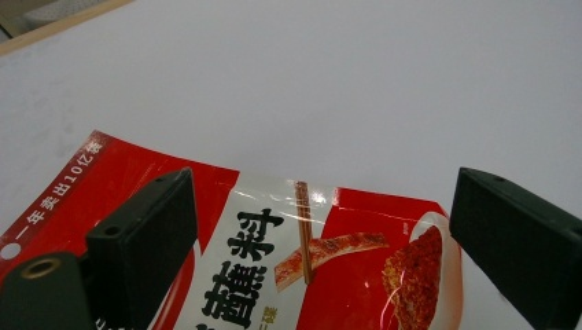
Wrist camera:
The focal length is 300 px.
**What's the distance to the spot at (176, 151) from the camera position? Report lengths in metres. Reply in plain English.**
The camera is 0.200 m from the spot at (176, 151).

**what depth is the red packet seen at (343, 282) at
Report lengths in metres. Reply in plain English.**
Depth: 0.126 m.

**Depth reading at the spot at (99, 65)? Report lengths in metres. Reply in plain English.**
The depth is 0.271 m.

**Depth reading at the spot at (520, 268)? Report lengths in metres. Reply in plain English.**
0.071 m, roughly.

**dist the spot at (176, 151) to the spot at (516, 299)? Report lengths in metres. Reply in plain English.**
~0.188 m

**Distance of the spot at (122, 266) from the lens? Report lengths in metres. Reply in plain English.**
Close to 0.061 m.

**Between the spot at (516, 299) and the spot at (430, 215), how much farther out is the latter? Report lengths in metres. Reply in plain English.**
0.069 m farther.

